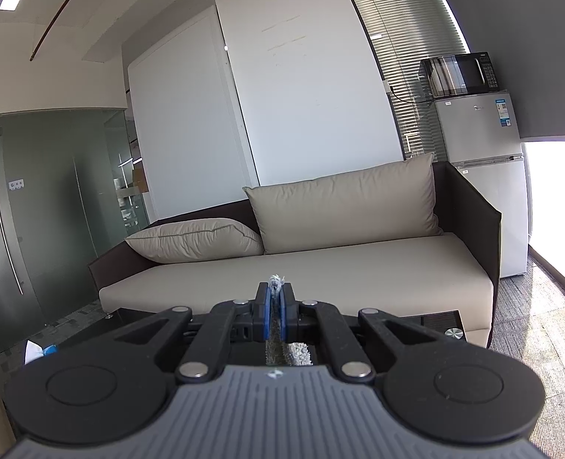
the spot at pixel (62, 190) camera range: 236 centimetres.
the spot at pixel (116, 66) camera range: 297 centimetres.
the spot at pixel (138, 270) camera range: 175 centimetres.
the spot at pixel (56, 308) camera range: 213 centimetres.
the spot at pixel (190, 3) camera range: 210 centimetres.
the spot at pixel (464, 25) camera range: 116 centimetres.
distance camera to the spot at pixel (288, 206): 136 centimetres.
